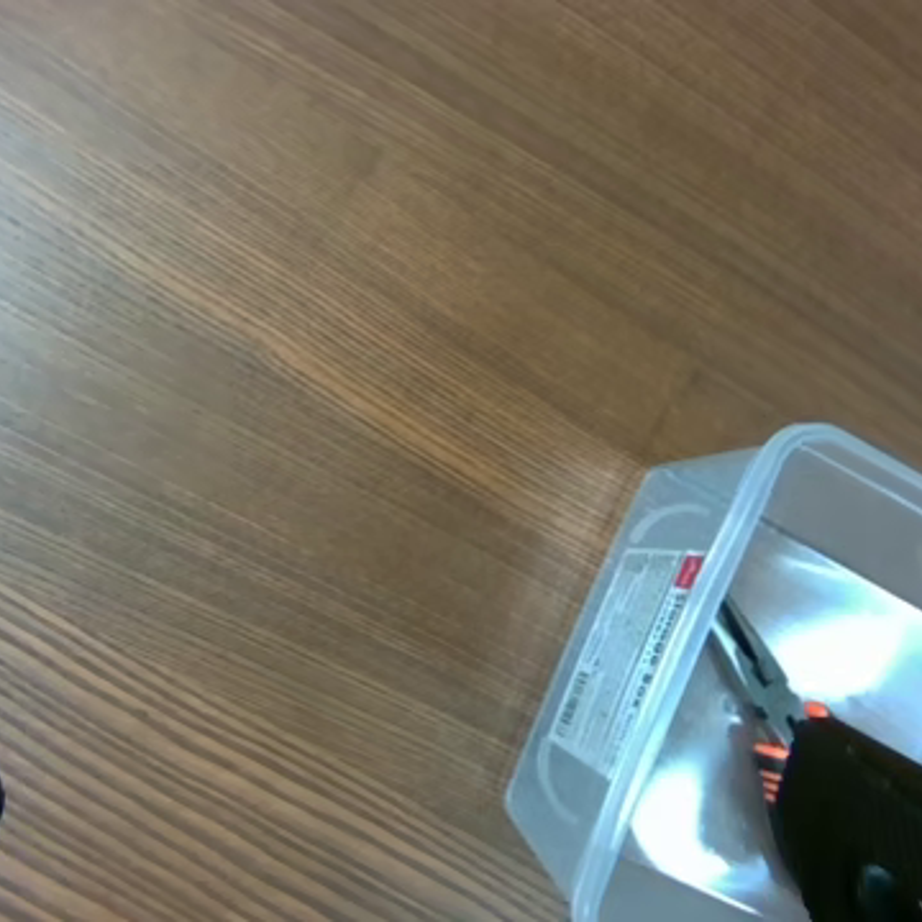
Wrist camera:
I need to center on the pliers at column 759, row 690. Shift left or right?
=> right
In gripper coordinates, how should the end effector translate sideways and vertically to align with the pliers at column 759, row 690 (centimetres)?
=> right by 15.8, then down by 17.3
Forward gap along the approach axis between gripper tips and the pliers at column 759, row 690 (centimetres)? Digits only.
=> 20.9
